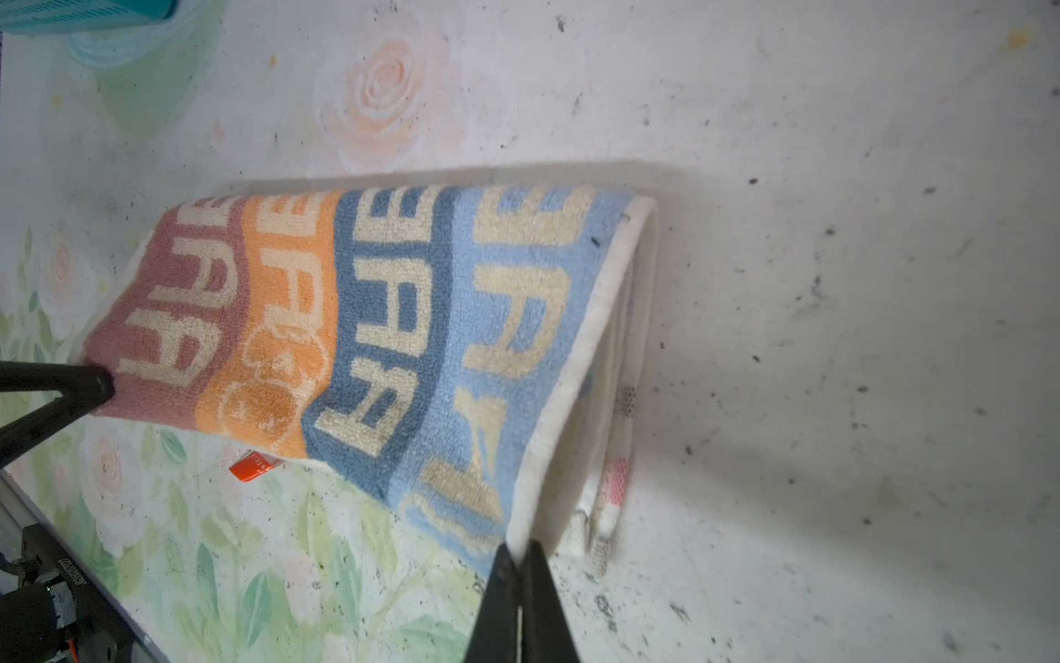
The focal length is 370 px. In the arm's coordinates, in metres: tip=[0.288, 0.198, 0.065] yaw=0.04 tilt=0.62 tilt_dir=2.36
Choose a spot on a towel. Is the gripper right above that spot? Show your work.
Towel: at (406, 335)
Spot straight below the gripper: (575, 488)
Error right in the image ~ -0.067 m
Error up in the image ~ 0.054 m
Image right, in the arm's axes = (cos(yaw), sin(yaw)) = (cos(0.04), sin(0.04)) = (0.999, 0.040)
Image up, in the arm's axes = (-sin(yaw), cos(yaw)) = (-0.040, 0.999)
Move = error right * image right + error up * image up = -0.067 * (0.999, 0.040) + 0.054 * (-0.040, 0.999) = (-0.069, 0.051) m
Target = tip + move = (0.288, 0.198) + (-0.069, 0.051) = (0.219, 0.249) m
Length of the move = sqrt((-0.069)**2 + 0.051**2) = 0.086 m
Lined up (within 0.02 m)? 0.086 >= 0.02, so no
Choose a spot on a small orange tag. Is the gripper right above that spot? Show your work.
Small orange tag: at (255, 466)
Spot straight below the gripper: (575, 488)
Error right in the image ~ -0.193 m
Error up in the image ~ -0.017 m, ignoring height (the point only appears above the landing spot because of the viewpoint)
Image right, in the arm's axes = (cos(yaw), sin(yaw)) = (cos(0.04), sin(0.04)) = (0.999, 0.040)
Image up, in the arm's axes = (-sin(yaw), cos(yaw)) = (-0.040, 0.999)
Move = error right * image right + error up * image up = -0.193 * (0.999, 0.040) + (-0.017) * (-0.040, 0.999) = (-0.192, -0.025) m
Target = tip + move = (0.288, 0.198) + (-0.192, -0.025) = (0.096, 0.173) m
Length of the move = sqrt((-0.192)**2 + (-0.025)**2) = 0.194 m
Lined up (within 0.02 m)? 0.194 >= 0.02, so no
